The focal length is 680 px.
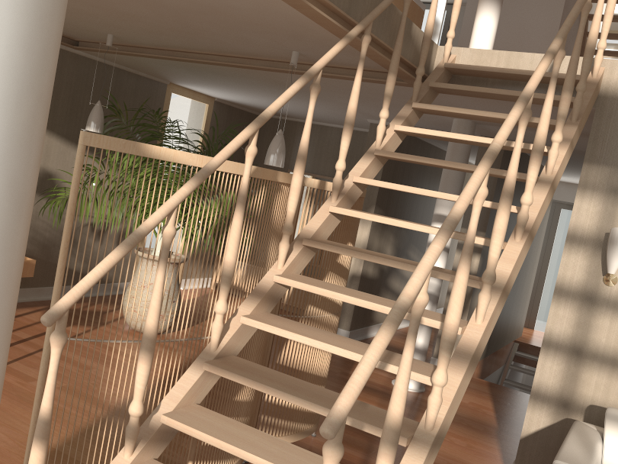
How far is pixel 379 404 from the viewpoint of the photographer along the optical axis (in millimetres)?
5403

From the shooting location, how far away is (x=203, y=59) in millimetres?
5471

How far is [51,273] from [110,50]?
2.25 meters

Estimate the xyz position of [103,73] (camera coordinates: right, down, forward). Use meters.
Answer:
(-2.03, -1.56, 6.61)

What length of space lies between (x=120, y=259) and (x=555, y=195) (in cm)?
985

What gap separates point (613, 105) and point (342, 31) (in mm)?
1819

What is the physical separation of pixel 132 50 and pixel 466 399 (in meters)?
4.25

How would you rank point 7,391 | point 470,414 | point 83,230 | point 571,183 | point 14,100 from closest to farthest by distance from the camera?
point 14,100, point 7,391, point 470,414, point 83,230, point 571,183

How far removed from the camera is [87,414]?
4.01m

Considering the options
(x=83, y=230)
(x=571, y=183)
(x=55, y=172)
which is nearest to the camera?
(x=55, y=172)

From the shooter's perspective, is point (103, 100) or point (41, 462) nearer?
point (41, 462)

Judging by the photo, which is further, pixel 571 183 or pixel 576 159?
pixel 571 183

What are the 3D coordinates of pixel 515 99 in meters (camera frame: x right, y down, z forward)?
(1.24, -0.80, 4.11)

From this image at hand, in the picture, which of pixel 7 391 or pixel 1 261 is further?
pixel 7 391

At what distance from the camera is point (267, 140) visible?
914cm

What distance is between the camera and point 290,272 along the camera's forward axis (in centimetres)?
315

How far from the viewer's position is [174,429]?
102 inches

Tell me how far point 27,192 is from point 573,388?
3449mm

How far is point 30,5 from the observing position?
1974mm

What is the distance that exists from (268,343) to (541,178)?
1679 millimetres

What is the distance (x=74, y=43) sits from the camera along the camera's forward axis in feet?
20.2

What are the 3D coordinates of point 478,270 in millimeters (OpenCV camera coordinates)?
(1695, 384, 6793)

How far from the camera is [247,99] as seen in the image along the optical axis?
768 centimetres
